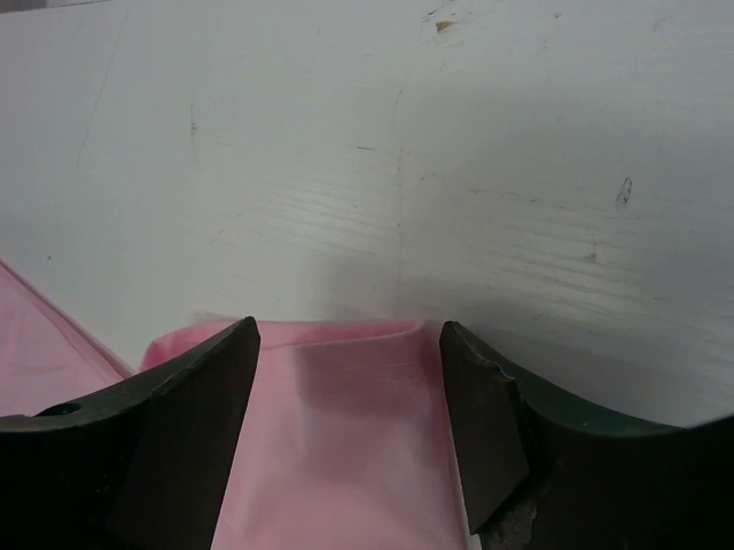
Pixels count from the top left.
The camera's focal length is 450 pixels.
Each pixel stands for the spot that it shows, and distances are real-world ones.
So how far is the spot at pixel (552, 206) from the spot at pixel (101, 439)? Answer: 0.123 m
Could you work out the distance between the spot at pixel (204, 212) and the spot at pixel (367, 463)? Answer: 0.138 m
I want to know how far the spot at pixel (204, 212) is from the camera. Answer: 0.218 m
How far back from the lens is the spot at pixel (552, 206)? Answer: 0.132 m
